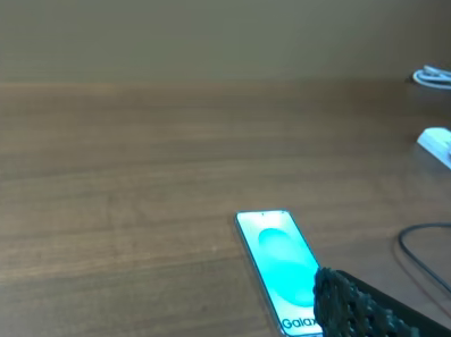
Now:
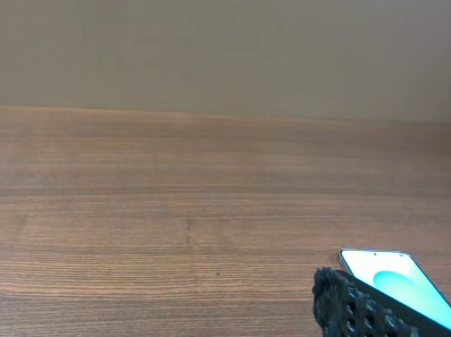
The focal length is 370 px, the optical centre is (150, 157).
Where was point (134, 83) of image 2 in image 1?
[54, 55]
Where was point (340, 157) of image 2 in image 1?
[246, 121]
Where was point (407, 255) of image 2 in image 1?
[286, 212]
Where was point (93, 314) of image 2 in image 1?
[27, 295]
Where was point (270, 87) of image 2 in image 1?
[187, 55]
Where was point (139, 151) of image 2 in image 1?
[62, 128]
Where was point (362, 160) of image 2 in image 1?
[264, 123]
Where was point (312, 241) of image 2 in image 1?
[214, 206]
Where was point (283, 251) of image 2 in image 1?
[189, 218]
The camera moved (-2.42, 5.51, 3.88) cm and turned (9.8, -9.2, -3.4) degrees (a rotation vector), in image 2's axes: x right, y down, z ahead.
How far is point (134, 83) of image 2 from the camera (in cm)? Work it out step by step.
In image 1: (54, 55)
Lens distortion: small
Without the rotation = (54, 55) rotated by (-9.8, 9.2, 3.4) degrees = (121, 119)
Shift in y = 119 - 83 = 36 px
Pixels from centre = 119 - 157 = -38 px
Depth = (focal length × move down - pixels from centre × move ahead) / shift = (370 × 5.51 - (-38) × 3.88) / 36 = (2038.7 - (-147.44)) / 36 = 2186.14 / 36 = 60.7 cm
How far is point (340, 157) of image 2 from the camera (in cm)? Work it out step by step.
In image 1: (246, 121)
Lens distortion: small
Without the rotation = (246, 121) rotated by (-9.8, 9.2, 3.4) degrees = (313, 192)
Shift in y = 192 - 157 = 35 px
Pixels from centre = 192 - 157 = 35 px
Depth = (focal length × move down - pixels from centre × move ahead) / shift = (370 × 5.51 - 35 × 3.88) / 35 = (2038.7 - 135.8) / 35 = 1902.9 / 35 = 54.4 cm
